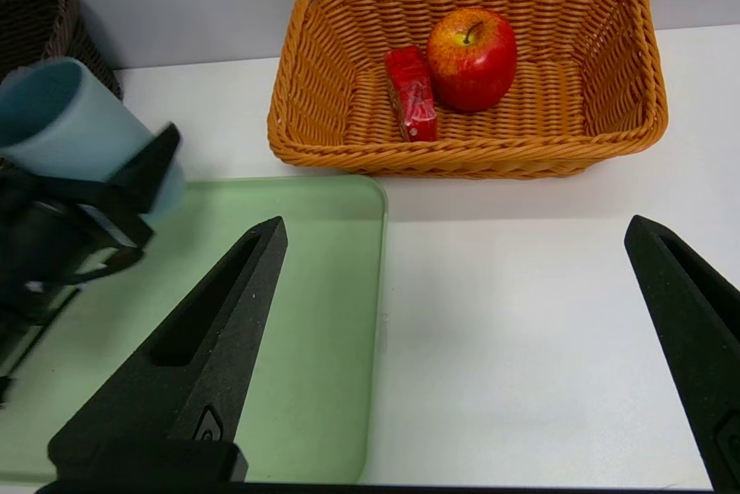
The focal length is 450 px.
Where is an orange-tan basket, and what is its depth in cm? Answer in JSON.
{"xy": [581, 112], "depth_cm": 40.7}
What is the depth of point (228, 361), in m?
0.088
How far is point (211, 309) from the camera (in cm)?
9.3
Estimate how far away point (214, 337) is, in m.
0.083
